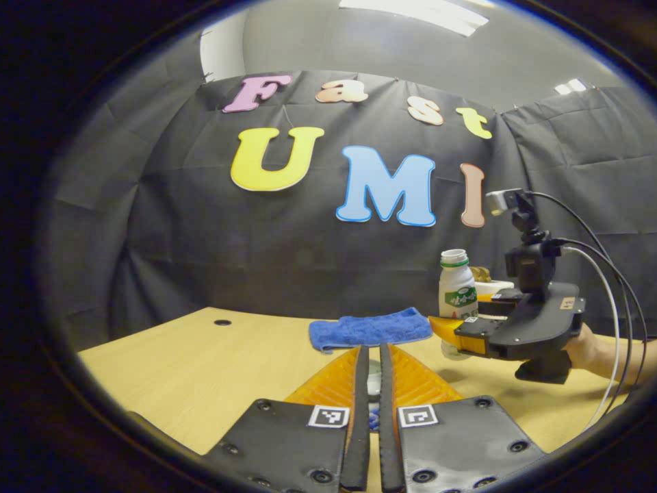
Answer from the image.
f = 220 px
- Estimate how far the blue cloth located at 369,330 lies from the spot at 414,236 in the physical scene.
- 40.0 centimeters.
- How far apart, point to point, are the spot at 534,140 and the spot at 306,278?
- 136.6 centimeters.
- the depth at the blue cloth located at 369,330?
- 53.1 centimeters.
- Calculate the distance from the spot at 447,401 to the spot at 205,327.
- 66.9 centimeters.
